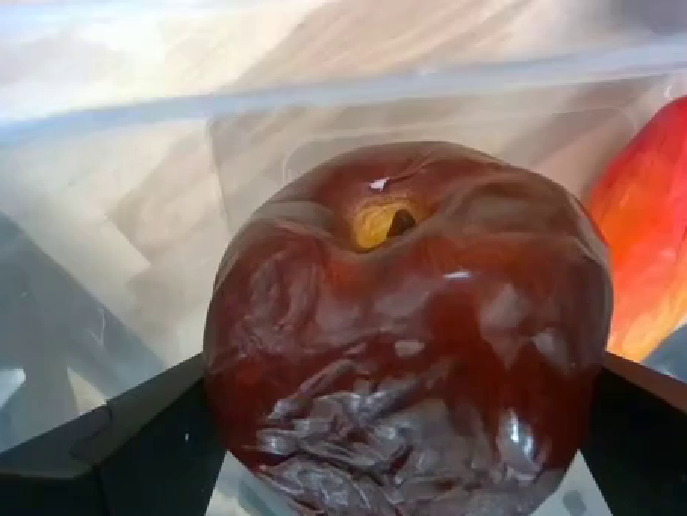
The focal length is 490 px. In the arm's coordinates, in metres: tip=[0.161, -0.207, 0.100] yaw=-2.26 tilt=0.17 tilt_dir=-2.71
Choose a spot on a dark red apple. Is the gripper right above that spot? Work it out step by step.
Dark red apple: at (407, 333)
Spot straight below the gripper: (407, 363)
Error right in the image ≈ -0.007 m
Error up in the image ≈ 0.026 m
Image right, in the arm's axes = (cos(yaw), sin(yaw)) = (cos(-2.26), sin(-2.26)) = (-0.636, -0.772)
Image up, in the arm's axes = (-sin(yaw), cos(yaw)) = (0.772, -0.636)
Move = error right × image right + error up × image up = -0.007 × (-0.636, -0.772) + 0.026 × (0.772, -0.636) = (0.025, -0.011) m
Target = tip + move = (0.161, -0.207) + (0.025, -0.011) = (0.186, -0.218) m
Length of the move = √(0.025² + (-0.011)²) = 0.027 m
Lined up (within 0.02 m)? 0.027 ≥ 0.02, so no
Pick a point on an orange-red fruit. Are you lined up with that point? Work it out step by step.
Orange-red fruit: at (684, 214)
Spot straight below the gripper: (407, 363)
Error right in the image ≈ 0.118 m
Error up in the image ≈ 0.011 m
Image right, in the arm's axes = (cos(yaw), sin(yaw)) = (cos(-2.26), sin(-2.26)) = (-0.636, -0.772)
Image up, in the arm's axes = (-sin(yaw), cos(yaw)) = (0.772, -0.636)
Move = error right × image right + error up × image up = 0.118 × (-0.636, -0.772) + 0.011 × (0.772, -0.636) = (-0.067, -0.098) m
Target = tip + move = (0.161, -0.207) + (-0.067, -0.098) = (0.094, -0.305) m
Length of the move = √((-0.067)² + (-0.098)²) = 0.119 m
Lined up (within 0.02 m)? 0.119 ≥ 0.02, so no
